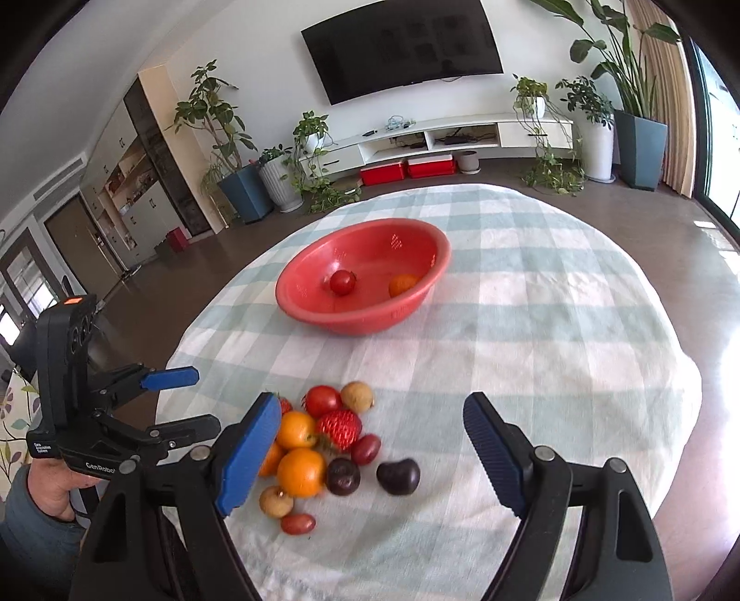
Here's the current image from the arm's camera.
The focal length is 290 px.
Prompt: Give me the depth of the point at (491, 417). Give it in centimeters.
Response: 8.9

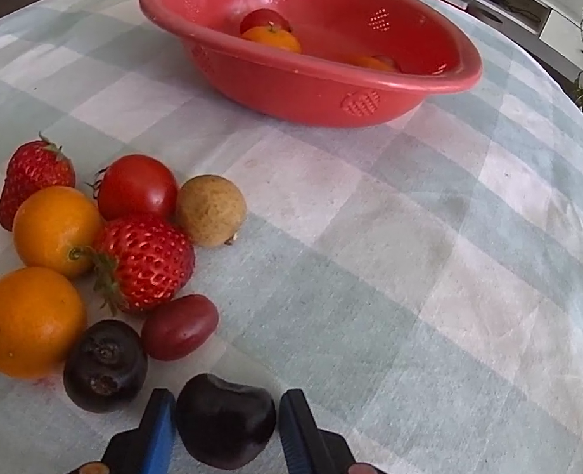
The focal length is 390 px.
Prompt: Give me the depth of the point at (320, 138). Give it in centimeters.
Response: 20.1

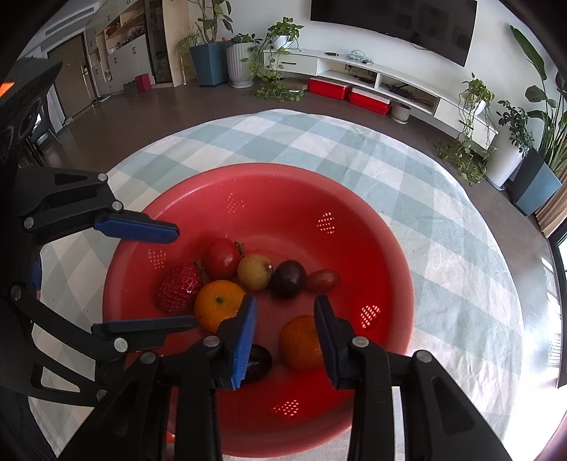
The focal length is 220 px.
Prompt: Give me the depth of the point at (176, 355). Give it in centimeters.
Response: 7.1

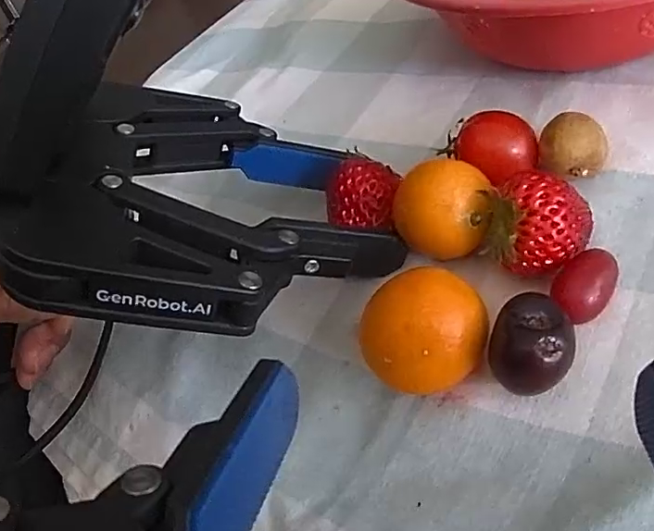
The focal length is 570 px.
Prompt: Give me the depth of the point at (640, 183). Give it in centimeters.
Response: 18.8

